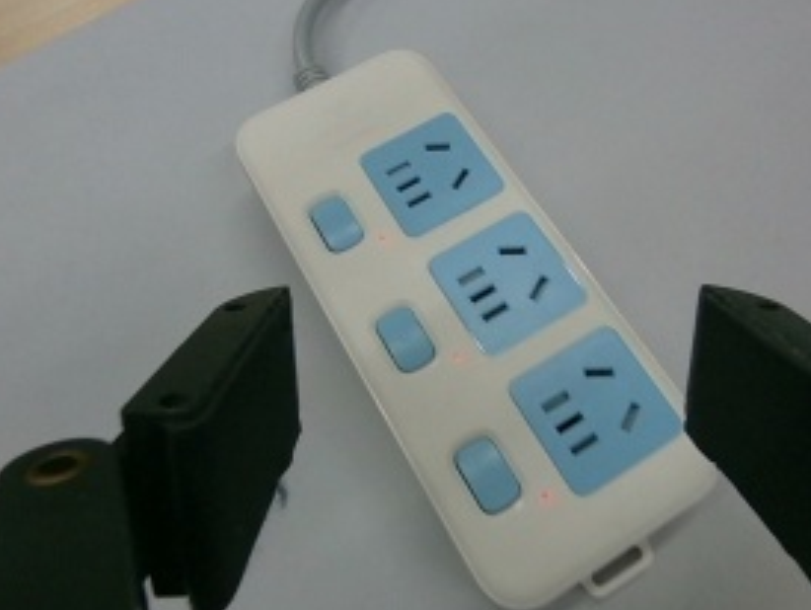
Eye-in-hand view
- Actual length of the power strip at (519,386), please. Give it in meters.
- 0.176 meters
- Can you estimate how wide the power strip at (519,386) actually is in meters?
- 0.069 meters
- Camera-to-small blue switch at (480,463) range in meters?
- 0.164 meters
